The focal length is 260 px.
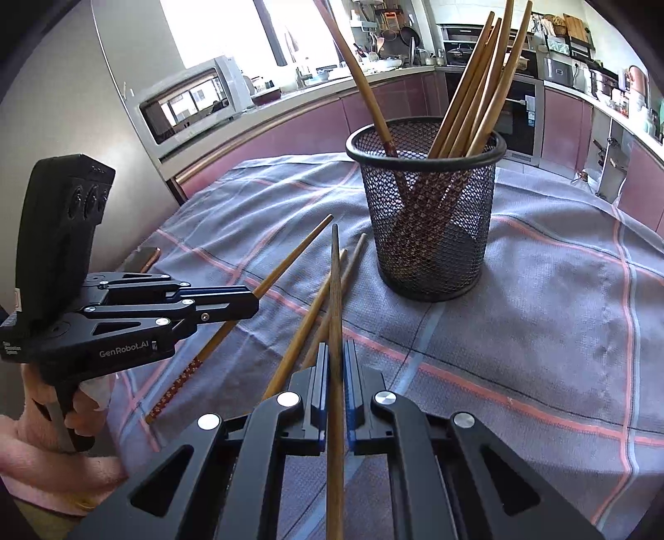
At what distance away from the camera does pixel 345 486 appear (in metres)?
0.101

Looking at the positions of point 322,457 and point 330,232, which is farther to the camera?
point 330,232

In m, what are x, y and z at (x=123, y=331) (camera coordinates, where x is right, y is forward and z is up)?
(-0.094, 0.085, -0.020)

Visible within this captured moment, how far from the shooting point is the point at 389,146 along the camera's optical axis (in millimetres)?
144

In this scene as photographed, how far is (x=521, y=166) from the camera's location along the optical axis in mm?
1489

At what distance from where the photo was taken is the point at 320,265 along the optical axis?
20.8 centimetres

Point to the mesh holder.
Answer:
(428, 216)

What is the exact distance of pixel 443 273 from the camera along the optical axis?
14.3 centimetres

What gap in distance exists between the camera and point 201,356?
6.17 inches

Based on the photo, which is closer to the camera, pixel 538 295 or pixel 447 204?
pixel 447 204

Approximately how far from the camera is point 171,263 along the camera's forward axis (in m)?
0.276

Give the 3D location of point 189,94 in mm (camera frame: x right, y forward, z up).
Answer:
(-459, 538, 618)

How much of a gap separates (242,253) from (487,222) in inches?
8.64

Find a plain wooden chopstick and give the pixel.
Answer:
(335, 291)

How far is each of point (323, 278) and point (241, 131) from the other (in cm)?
63.3

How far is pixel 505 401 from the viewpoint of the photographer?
0.103 m

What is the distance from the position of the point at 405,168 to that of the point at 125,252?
54.4cm

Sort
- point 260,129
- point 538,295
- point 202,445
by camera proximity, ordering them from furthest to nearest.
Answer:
point 260,129 → point 538,295 → point 202,445

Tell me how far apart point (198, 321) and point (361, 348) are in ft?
0.323
